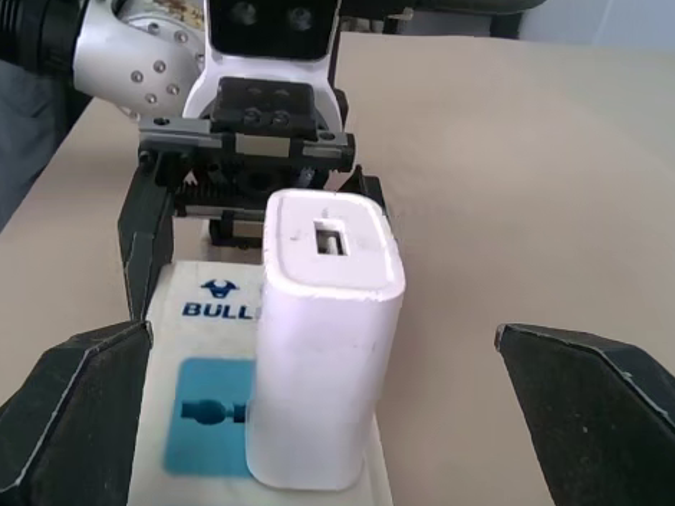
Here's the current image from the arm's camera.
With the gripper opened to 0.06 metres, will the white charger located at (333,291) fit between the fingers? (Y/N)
Y
